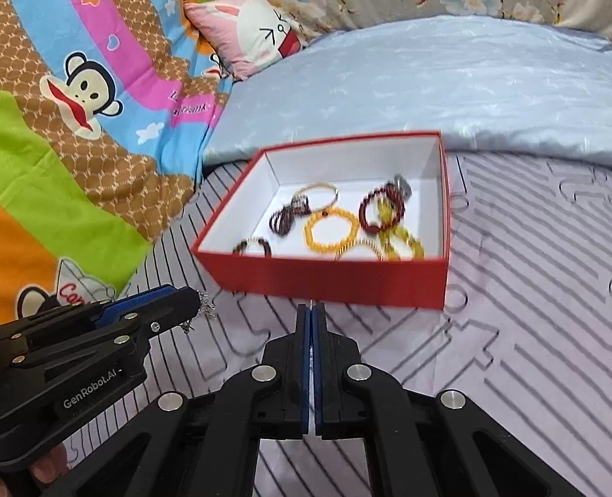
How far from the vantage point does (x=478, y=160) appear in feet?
1.07

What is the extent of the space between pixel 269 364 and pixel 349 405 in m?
0.03

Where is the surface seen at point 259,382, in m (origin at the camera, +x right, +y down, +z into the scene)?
(-0.013, 0.036, 0.074)

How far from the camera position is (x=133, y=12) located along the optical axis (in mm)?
487

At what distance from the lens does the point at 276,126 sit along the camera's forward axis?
0.48 m

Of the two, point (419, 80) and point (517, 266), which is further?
point (419, 80)

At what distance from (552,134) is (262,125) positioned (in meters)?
0.47

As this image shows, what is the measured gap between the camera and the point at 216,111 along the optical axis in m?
0.62

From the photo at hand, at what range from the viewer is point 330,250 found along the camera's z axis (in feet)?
1.00

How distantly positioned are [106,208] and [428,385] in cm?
52.4

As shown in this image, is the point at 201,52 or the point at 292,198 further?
the point at 201,52

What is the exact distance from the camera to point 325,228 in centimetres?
33.2

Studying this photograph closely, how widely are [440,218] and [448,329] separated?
12.7 centimetres

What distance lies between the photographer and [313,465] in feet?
0.58

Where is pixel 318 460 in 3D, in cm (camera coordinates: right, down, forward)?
(0.8, 15.5, 17.9)

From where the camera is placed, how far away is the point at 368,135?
32.3 cm

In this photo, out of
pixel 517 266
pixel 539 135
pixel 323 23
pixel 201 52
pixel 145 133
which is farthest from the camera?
pixel 323 23

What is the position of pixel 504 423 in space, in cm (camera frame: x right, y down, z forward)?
(13.7, 12.4, 14.8)

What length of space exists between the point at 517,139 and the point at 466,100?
12.2 centimetres

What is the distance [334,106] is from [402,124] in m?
0.15

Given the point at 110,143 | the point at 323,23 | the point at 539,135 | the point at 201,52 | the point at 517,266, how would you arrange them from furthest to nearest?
the point at 323,23, the point at 201,52, the point at 110,143, the point at 539,135, the point at 517,266

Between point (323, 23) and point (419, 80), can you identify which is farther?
point (323, 23)

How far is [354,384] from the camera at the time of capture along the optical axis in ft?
0.24
